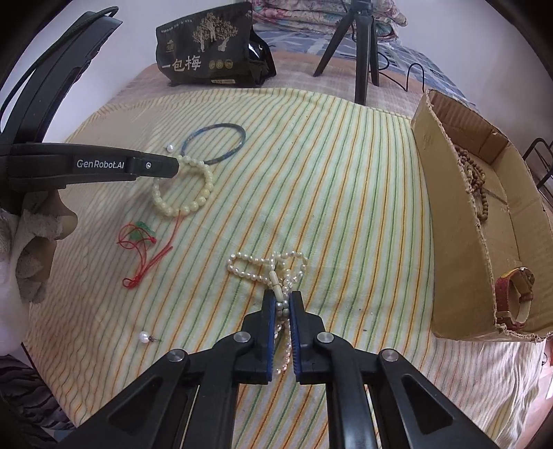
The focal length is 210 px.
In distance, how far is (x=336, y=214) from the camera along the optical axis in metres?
0.153

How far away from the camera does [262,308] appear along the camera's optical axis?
3.88 inches

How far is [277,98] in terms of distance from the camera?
234mm

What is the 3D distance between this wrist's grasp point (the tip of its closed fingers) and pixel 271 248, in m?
0.035

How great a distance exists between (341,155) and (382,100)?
0.181 meters

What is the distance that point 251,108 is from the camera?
22.3cm

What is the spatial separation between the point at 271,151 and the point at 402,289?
160mm

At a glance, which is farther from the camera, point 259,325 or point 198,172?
point 198,172

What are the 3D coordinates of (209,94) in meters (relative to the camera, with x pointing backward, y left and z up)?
(-0.252, 0.102, 0.218)

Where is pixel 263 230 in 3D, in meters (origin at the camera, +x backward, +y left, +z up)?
(-0.150, 0.010, 0.007)

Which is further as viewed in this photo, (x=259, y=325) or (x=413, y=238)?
(x=413, y=238)

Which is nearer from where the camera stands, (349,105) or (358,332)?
(358,332)

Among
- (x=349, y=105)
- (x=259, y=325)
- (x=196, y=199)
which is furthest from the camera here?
(x=349, y=105)

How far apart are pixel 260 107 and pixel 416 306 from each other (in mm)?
261

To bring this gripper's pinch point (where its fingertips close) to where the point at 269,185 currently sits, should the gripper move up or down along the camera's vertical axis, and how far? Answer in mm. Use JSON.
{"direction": "up", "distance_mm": 80}

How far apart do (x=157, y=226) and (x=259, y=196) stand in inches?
3.49

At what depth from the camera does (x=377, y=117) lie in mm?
217

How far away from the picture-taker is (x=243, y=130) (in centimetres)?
20.2

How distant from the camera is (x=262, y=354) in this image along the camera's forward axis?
7.1 cm

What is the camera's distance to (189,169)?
0.594 feet

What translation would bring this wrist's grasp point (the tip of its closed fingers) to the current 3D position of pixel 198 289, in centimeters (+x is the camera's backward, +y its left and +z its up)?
(-0.5, 5.4, 0.3)

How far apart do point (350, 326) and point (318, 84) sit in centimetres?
33.2

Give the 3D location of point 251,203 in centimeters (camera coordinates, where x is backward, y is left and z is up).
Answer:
(-16.0, 2.0, 2.8)

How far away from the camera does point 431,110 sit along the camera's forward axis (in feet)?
0.418

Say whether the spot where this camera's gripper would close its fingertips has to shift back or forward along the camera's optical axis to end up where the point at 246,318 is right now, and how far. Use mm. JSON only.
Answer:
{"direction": "back", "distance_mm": 38}

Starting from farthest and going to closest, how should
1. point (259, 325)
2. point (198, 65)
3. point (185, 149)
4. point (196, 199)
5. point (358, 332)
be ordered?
point (198, 65) > point (185, 149) > point (196, 199) > point (358, 332) > point (259, 325)

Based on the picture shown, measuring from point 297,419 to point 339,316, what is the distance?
0.073 metres
